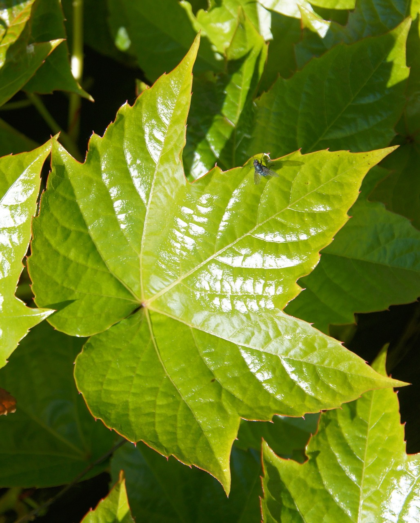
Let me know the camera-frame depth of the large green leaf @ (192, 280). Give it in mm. 206 millimetres
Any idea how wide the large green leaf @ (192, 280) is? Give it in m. 0.125 metres
